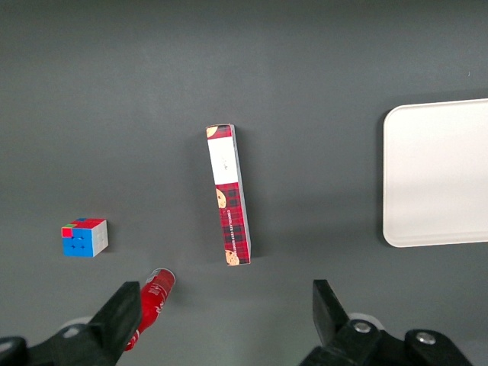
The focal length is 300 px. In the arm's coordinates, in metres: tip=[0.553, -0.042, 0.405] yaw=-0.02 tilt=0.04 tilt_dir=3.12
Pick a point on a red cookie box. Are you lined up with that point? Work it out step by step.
Red cookie box: at (229, 194)
Where the gripper would land: (245, 180)
Error right in the image ≈ -0.023 m
Error up in the image ≈ -0.011 m
Image right, in the arm's axes = (cos(yaw), sin(yaw)) = (cos(-0.02), sin(-0.02)) = (1.000, -0.020)
Image up, in the arm's axes = (-sin(yaw), cos(yaw)) = (0.020, 1.000)
Move = error right * image right + error up * image up = -0.023 * (1.000, -0.020) + (-0.011) * (0.020, 1.000) = (-0.023, -0.011) m
Target = tip + move = (0.553, -0.042) + (-0.023, -0.011) = (0.530, -0.053) m
Distance to move = sqrt((-0.023)^2 + (-0.011)^2) = 0.025 m
Lined up (within 0.02 m)? 0.025 >= 0.02, so no
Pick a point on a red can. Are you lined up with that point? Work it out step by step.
Red can: at (154, 300)
Where the gripper would land: (245, 180)
Error right in the image ≈ -0.150 m
Error up in the image ≈ -0.183 m
Image right, in the arm's axes = (cos(yaw), sin(yaw)) = (cos(-0.02), sin(-0.02)) = (1.000, -0.020)
Image up, in the arm's axes = (-sin(yaw), cos(yaw)) = (0.020, 1.000)
Move = error right * image right + error up * image up = -0.150 * (1.000, -0.020) + (-0.183) * (0.020, 1.000) = (-0.154, -0.180) m
Target = tip + move = (0.553, -0.042) + (-0.154, -0.180) = (0.399, -0.222) m
Distance to move = sqrt((-0.154)^2 + (-0.180)^2) = 0.237 m
Lined up (within 0.02 m)? 0.237 >= 0.02, so no
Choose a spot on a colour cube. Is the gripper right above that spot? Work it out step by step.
Colour cube: at (85, 237)
Where the gripper would land: (245, 180)
Error right in the image ≈ -0.283 m
Error up in the image ≈ -0.091 m
Image right, in the arm's axes = (cos(yaw), sin(yaw)) = (cos(-0.02), sin(-0.02)) = (1.000, -0.020)
Image up, in the arm's axes = (-sin(yaw), cos(yaw)) = (0.020, 1.000)
Move = error right * image right + error up * image up = -0.283 * (1.000, -0.020) + (-0.091) * (0.020, 1.000) = (-0.285, -0.085) m
Target = tip + move = (0.553, -0.042) + (-0.285, -0.085) = (0.268, -0.127) m
Distance to move = sqrt((-0.285)^2 + (-0.085)^2) = 0.297 m
Lined up (within 0.02 m)? 0.297 >= 0.02, so no
